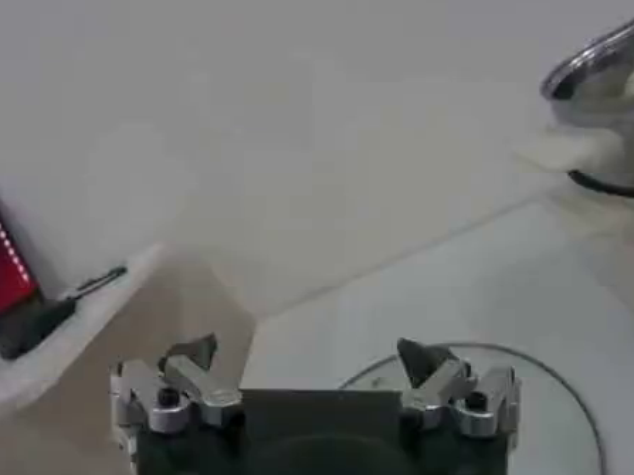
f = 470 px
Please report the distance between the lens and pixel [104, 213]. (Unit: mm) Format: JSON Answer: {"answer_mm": 762}
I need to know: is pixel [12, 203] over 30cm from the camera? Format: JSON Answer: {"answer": true}
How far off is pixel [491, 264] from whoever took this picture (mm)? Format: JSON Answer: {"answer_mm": 635}
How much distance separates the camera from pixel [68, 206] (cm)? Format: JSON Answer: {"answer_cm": 75.9}
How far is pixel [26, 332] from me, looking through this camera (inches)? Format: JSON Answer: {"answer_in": 21.7}
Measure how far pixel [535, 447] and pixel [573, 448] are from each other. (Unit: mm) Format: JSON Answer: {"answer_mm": 27}
